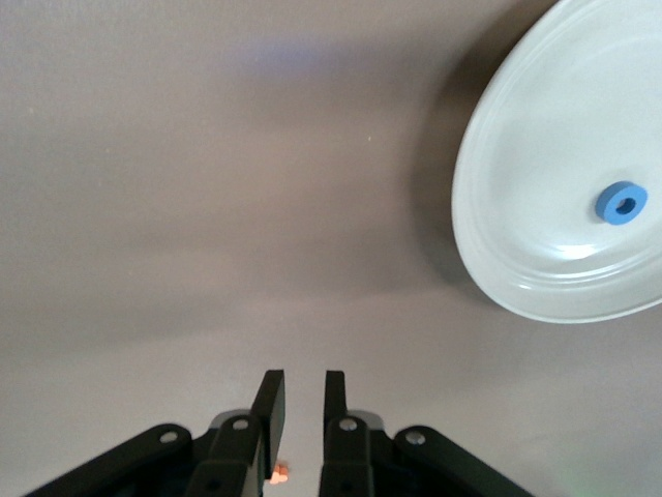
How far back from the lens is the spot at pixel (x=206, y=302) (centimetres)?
Roughly 24.6 cm.
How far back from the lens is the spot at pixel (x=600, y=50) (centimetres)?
Roughly 18.9 cm.
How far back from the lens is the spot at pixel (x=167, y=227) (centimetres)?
Roughly 21.9 cm.
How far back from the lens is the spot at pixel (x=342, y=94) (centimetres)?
Roughly 19.2 cm.
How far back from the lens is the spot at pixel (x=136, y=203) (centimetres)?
Roughly 21.0 cm.
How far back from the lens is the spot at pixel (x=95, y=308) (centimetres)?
Roughly 24.1 cm.
